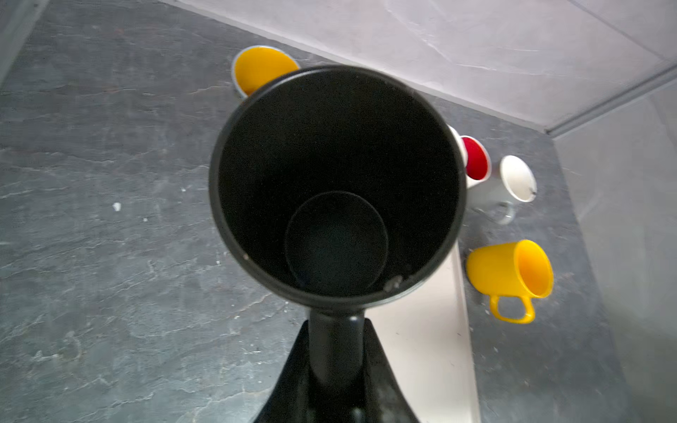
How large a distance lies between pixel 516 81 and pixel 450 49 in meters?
0.21

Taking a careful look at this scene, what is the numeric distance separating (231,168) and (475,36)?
58.2 centimetres

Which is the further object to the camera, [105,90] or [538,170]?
[538,170]

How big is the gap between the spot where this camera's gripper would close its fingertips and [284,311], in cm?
25.2

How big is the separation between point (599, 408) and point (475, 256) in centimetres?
37.8

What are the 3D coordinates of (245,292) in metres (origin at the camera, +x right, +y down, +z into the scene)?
(-0.122, 0.112, 0.309)

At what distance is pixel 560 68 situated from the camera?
0.54 metres

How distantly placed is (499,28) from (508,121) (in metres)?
0.28

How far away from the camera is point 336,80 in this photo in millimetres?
90

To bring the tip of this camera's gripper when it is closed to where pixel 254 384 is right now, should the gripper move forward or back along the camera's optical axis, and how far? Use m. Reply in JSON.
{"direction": "forward", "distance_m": 0.190}

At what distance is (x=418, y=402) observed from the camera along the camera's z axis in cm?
34.1

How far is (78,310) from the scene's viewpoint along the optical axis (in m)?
0.25

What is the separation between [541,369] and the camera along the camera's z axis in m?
0.44

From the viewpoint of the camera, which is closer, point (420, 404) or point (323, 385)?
point (323, 385)

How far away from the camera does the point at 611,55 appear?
0.51 meters

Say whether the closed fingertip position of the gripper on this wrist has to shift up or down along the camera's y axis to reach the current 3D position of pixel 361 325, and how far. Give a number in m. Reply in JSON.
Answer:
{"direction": "up", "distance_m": 0.018}

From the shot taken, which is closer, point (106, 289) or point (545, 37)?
point (106, 289)

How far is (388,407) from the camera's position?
5.4cm

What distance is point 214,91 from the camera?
37.5 cm

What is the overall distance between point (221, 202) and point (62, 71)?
17.36 inches

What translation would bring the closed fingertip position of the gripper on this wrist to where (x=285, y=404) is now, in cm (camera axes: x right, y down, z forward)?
(-1.1, -0.7, -4.0)

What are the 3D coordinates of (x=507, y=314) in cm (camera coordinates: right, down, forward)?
(32.0, 20.3, 44.9)

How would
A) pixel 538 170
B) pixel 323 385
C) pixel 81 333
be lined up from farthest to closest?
pixel 538 170 → pixel 81 333 → pixel 323 385

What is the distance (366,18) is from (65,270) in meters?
0.56

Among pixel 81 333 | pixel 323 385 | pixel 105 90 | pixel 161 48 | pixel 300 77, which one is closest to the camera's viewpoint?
pixel 323 385

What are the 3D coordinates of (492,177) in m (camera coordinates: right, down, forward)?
(0.273, -0.038, 0.421)

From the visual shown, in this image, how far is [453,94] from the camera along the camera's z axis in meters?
0.61
